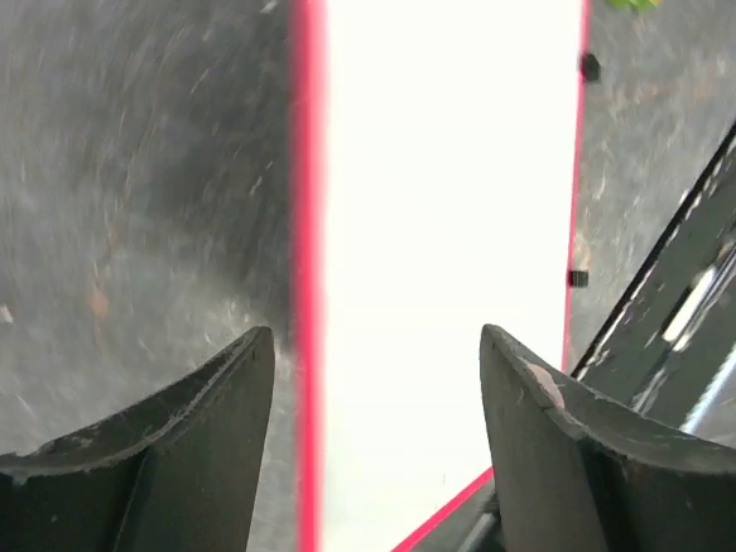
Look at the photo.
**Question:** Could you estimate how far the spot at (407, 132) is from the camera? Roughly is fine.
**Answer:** 22 cm

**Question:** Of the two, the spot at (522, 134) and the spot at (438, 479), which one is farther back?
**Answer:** the spot at (522, 134)

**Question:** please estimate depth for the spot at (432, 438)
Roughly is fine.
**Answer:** 26 cm

